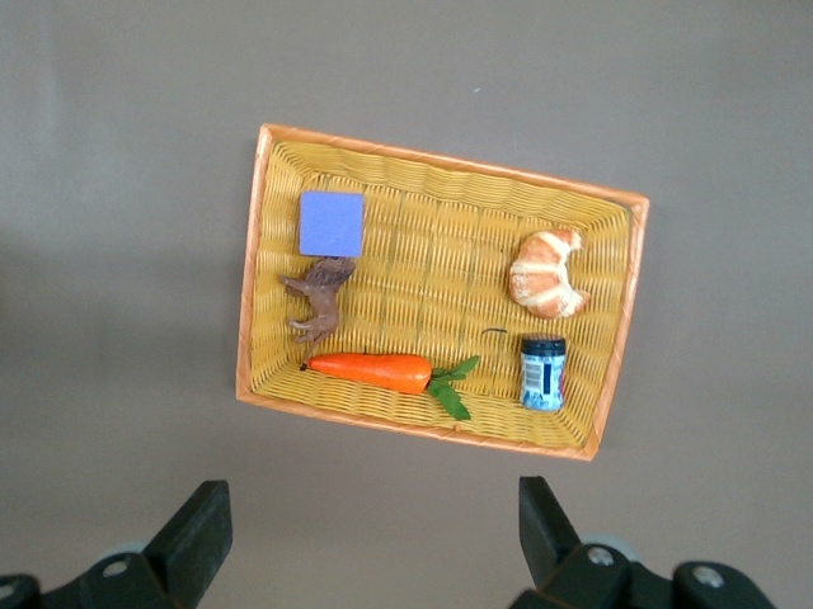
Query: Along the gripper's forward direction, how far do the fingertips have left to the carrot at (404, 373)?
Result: ~15 inches
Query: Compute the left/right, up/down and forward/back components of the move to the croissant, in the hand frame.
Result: 6 inches to the right, then 2 inches up, then 14 inches forward
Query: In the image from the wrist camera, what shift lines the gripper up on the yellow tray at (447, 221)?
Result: 2 inches to the right, then 4 inches up
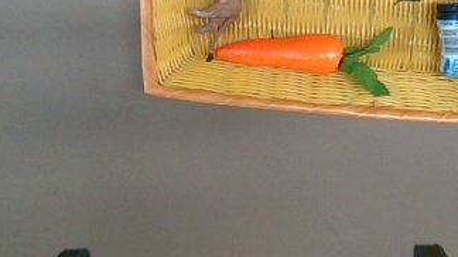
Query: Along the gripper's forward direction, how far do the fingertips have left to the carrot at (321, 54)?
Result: ~16 inches
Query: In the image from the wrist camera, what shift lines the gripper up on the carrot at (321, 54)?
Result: 2 inches to the right, then 1 inch up
